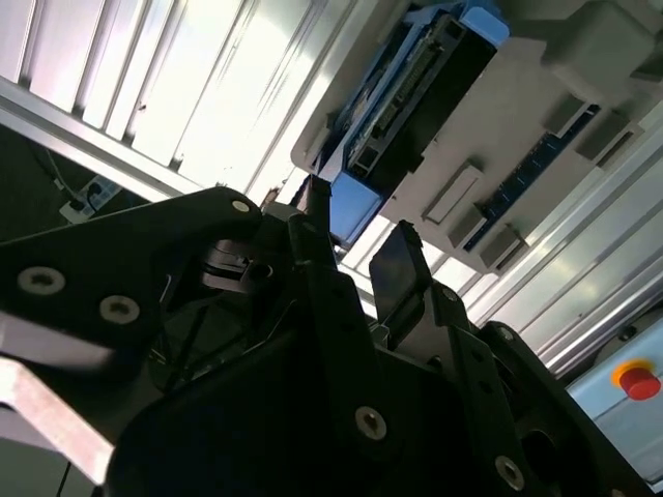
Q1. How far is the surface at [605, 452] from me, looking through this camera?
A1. 8.9 cm

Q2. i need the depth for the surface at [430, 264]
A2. 37.7 cm

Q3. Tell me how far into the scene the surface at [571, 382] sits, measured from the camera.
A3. 43.7 cm

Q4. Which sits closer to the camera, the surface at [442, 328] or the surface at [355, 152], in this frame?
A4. the surface at [442, 328]

